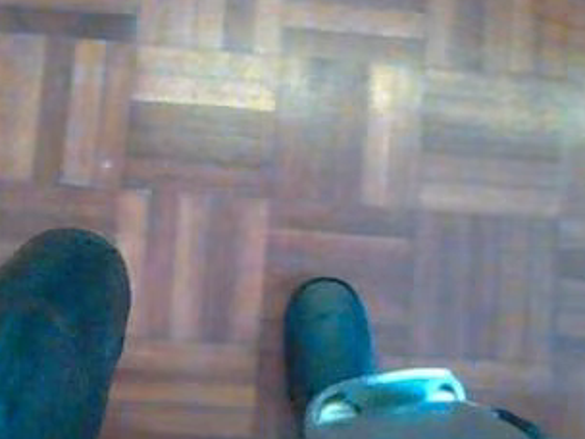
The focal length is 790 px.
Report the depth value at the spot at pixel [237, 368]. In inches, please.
25.0 inches.

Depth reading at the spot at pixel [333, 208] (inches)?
25.5 inches.

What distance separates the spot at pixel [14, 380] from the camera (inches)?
2.6 inches.

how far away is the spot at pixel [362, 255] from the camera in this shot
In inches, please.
25.4 inches.

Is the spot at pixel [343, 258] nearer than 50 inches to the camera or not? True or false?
True.

